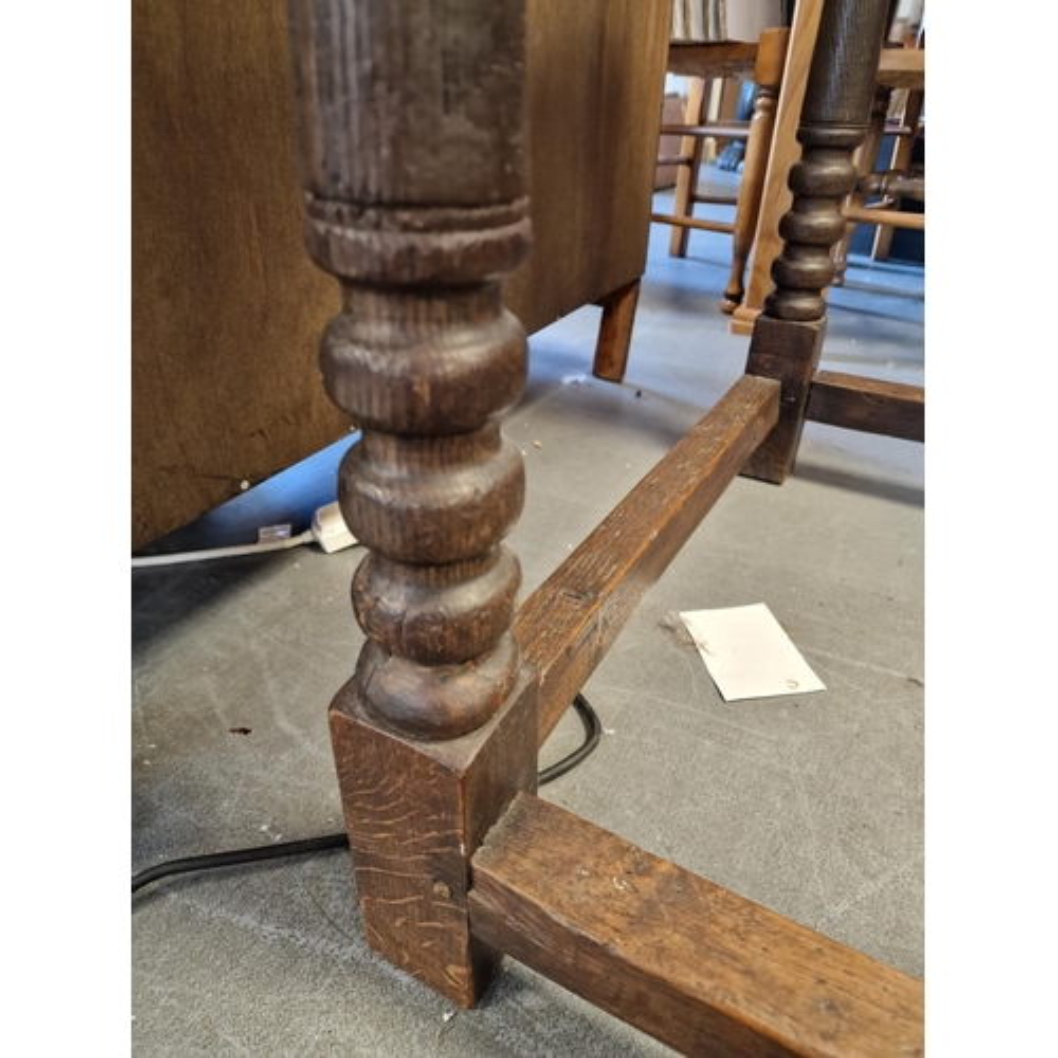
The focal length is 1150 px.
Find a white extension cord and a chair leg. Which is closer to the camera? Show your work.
White extension cord: at (269, 540), depth ≈ 87.7 cm
Chair leg: at (756, 159), depth ≈ 147.8 cm
Depths: 87.7 < 147.8
Answer: white extension cord
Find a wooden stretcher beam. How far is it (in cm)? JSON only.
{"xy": [635, 544], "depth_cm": 68.6}
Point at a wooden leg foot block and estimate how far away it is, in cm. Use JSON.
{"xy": [428, 830], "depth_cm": 52.0}
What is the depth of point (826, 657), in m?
0.78
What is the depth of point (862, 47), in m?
0.87
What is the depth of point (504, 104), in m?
0.42
